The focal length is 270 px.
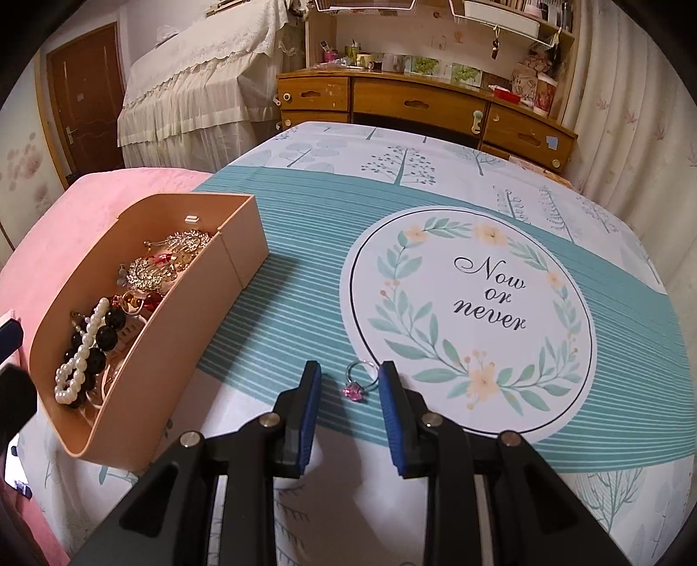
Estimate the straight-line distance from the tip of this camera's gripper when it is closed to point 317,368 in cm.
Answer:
2.3

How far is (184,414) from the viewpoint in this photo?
11.2 centimetres

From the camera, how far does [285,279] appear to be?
0.17m

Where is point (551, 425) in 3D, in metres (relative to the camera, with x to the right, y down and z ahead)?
(0.114, 0.071, 0.105)

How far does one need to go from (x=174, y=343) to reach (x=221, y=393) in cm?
3.6

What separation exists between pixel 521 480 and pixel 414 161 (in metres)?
0.33

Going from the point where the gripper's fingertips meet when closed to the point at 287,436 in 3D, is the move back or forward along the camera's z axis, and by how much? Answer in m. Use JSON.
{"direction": "back", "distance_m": 0.057}

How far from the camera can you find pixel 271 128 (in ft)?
3.33

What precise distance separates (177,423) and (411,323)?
143 mm

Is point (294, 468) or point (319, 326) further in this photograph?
point (319, 326)

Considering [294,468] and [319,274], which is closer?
[294,468]

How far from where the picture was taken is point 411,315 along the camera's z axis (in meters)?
0.15

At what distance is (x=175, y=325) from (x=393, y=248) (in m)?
0.15

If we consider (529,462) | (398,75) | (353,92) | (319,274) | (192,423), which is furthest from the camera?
(353,92)

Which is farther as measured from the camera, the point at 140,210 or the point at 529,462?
the point at 140,210

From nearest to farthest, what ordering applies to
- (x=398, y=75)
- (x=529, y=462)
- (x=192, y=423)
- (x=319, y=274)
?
1. (x=529, y=462)
2. (x=192, y=423)
3. (x=319, y=274)
4. (x=398, y=75)

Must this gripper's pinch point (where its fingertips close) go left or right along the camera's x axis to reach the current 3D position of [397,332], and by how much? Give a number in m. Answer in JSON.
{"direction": "right", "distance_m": 0.025}

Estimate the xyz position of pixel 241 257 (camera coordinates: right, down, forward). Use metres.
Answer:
(-0.066, -0.026, 0.151)

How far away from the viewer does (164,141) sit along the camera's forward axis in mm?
1074

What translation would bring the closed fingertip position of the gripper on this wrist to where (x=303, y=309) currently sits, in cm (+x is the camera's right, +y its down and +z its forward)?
(-2.8, -3.1, 2.6)

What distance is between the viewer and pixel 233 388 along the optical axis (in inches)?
4.88

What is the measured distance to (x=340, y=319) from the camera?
0.15 m

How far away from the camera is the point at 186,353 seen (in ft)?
0.40

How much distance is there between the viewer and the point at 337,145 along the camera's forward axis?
32.0 centimetres

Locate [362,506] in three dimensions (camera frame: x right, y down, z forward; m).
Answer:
(0.005, 0.090, 0.090)

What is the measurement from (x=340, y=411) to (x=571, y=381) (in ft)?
0.48

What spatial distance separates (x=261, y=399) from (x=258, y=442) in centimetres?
5.8
